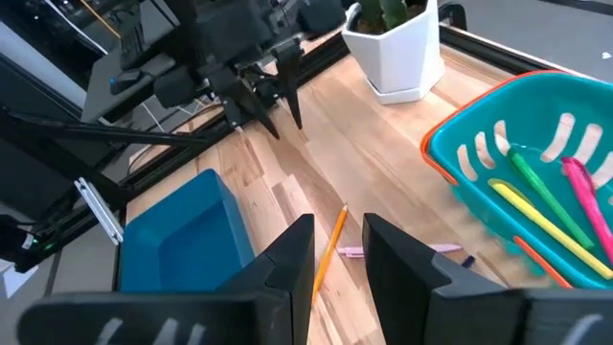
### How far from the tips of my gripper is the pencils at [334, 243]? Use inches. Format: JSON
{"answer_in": 12.7}

